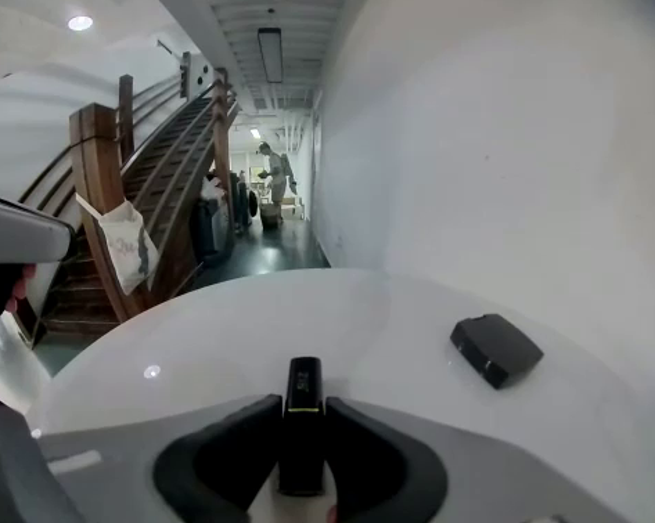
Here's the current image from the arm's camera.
[INFO] the slim black makeup tube at pixel (303, 392) distance to camera: 97 millimetres
[INFO] straight-line distance the slim black makeup tube at pixel (303, 392) to the point at (266, 115): 4713 millimetres
[INFO] Euclidean the point at (387, 114)–the point at (272, 294): 1001 millimetres
[INFO] farther item, the point at (425, 305) vs the point at (316, 345): The point at (425, 305)
[INFO] estimated depth of the point at (266, 115): 3615 millimetres
[INFO] deeper object, the point at (335, 105) vs the point at (387, 114): The point at (335, 105)
